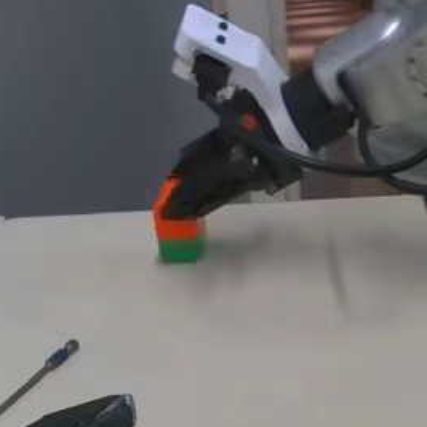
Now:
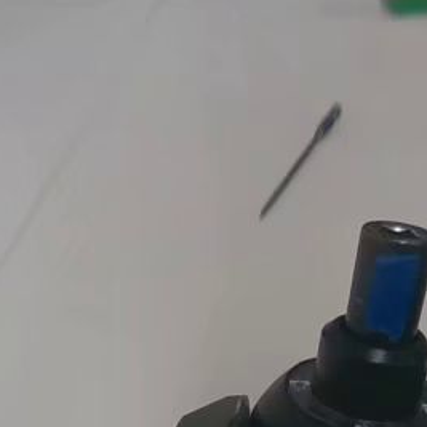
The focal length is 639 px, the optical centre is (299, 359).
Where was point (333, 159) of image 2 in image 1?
[58, 390]
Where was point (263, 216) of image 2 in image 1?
out of view
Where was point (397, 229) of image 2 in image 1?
moved
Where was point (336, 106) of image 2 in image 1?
[73, 341]
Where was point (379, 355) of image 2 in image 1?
moved
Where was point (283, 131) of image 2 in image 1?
[20, 367]
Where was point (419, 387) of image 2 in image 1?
on the gripper
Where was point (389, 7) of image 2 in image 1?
[161, 256]
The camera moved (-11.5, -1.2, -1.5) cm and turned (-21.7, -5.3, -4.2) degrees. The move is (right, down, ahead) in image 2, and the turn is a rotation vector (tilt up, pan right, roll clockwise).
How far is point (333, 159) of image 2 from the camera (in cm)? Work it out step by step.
Match in image 1: (58, 390)
Lens distortion: small
Corrected for the turn = (58, 390) rotated by (21.7, 5.3, 4.2) degrees = (119, 126)
Disparity in x = 119 − 333 = -214 px
Pixels from centre = 119 − 299 = -180 px
Depth = (focal length × move right − pixels from centre × move ahead) ÷ disparity = (639 × (-11.5) − (-180) × (-1.5)) ÷ (-214) = (-7348.5 − 270) ÷ (-214) = -7618.5 ÷ (-214) = 35.6 cm
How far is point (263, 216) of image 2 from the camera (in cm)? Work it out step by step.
Match in image 1: out of view, so can't triangulate
Depth ≈ 33.1 cm
